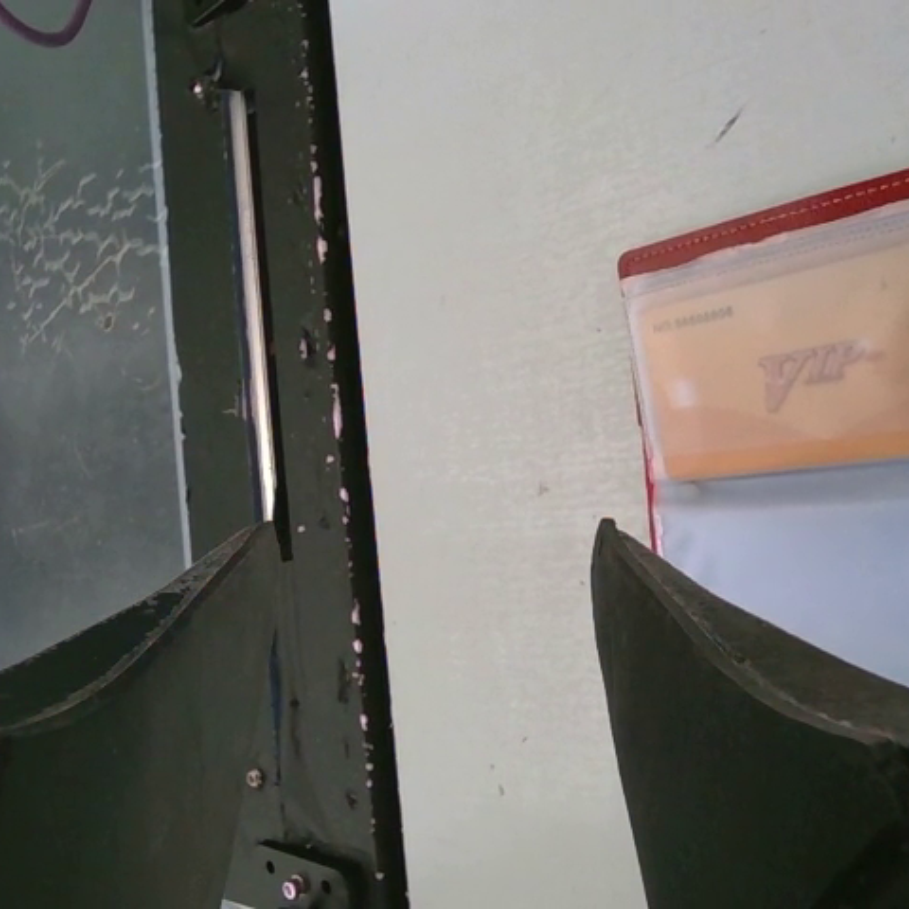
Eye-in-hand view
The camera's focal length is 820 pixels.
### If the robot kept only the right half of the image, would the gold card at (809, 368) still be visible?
Yes

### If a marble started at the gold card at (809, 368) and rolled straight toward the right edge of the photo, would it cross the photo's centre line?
No

